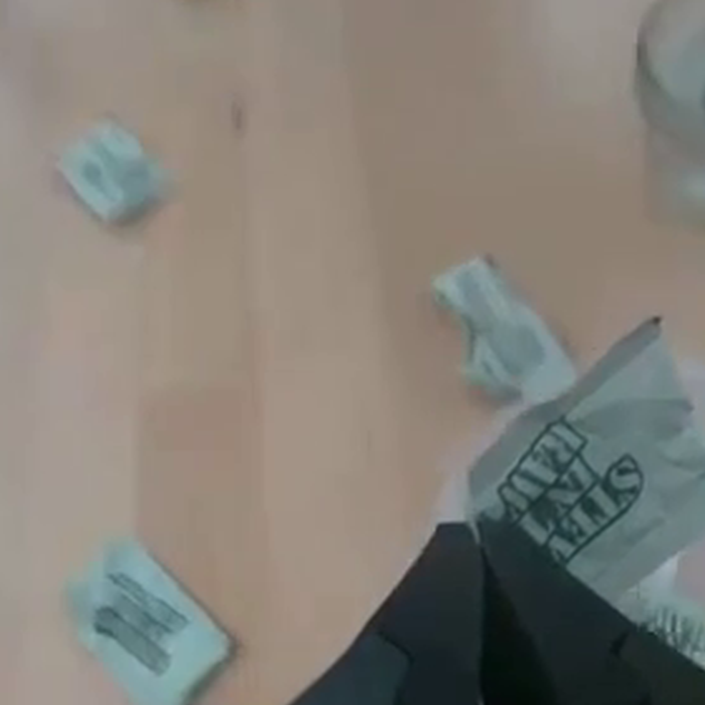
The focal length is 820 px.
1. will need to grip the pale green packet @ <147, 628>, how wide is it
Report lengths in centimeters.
3.3 cm
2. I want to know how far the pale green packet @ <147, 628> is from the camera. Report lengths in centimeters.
25.8 cm
